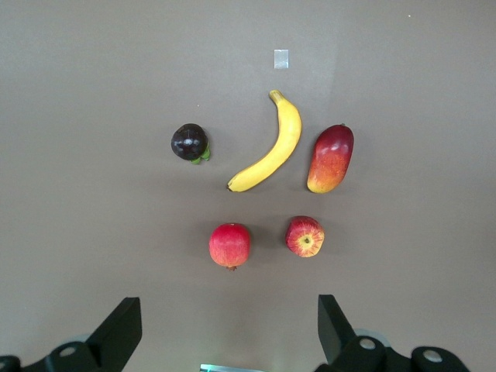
**If the gripper were lined up over the uniformly red round fruit at (229, 239) but meant to reach the dark red-orange elongated fruit at (333, 149), which way should it shift in the image, left or right?**
Right.

**Which side of the image, right or left, is nearer to the dark red-orange elongated fruit at (333, 149)?**
Right.

**To give the apple at (305, 232) more sideways clearance from the uniformly red round fruit at (229, 239), which way should the apple at (305, 232) be slid in the image, right or left?**
Right.

**If the image is covered over from the bottom upward, is the banana at (259, 170) hidden before the apple at (305, 232)?**
No.

